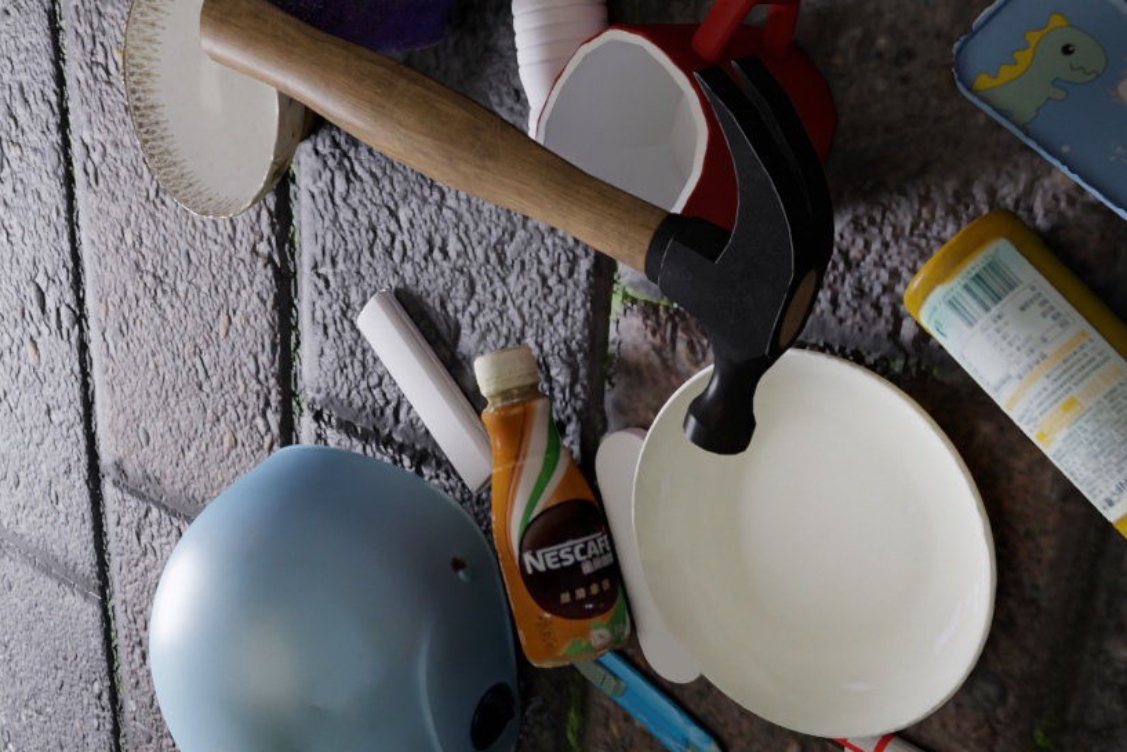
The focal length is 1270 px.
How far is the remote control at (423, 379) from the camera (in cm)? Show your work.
Opposite edges: (368, 299), (490, 478)
Real size parallel to the image plane ≈ 12.5 cm
Size in pixels = √((490 - 368)² + (478 - 299)²) = 217 px
Distance = focal length × real size / size in pixels = 1270 × 12.5 / 217 = 73.2 cm
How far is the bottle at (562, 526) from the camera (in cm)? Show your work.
Opposite edges: (503, 348), (584, 662)
Real size parallel to the image plane ≈ 17.1 cm
Size in pixels = √((584 - 503)² + (662 - 348)²) = 324 px
Distance = focal length × real size / size in pixels = 1270 × 17.1 / 324 = 67.0 cm
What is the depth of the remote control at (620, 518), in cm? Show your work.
Opposite edges: (615, 430), (673, 682)
Real size parallel to the image plane ≈ 13.4 cm
Size in pixels = √((673 - 615)² + (682 - 430)²) = 259 px
Distance = focal length × real size / size in pixels = 1270 × 13.4 / 259 = 65.7 cm
